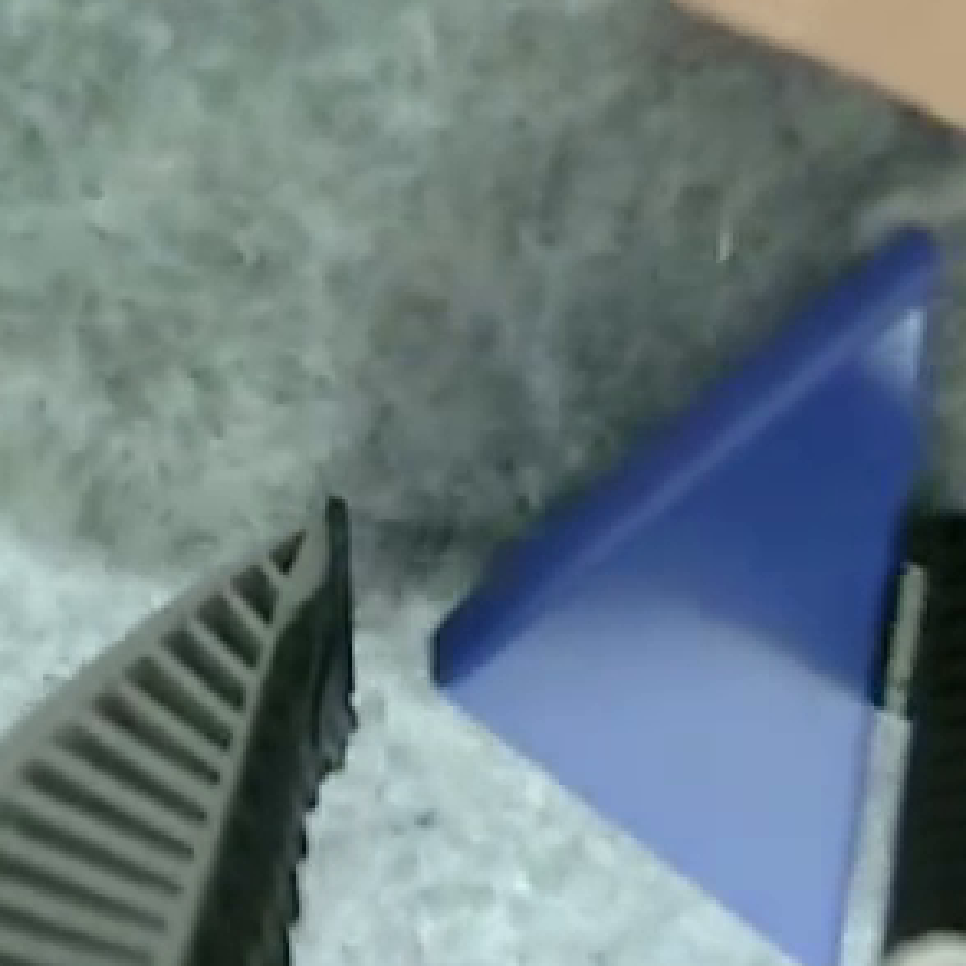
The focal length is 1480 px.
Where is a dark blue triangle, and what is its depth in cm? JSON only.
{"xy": [724, 629], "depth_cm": 11.3}
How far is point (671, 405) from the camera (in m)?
0.112
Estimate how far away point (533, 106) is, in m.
0.102
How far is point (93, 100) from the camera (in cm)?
10.1
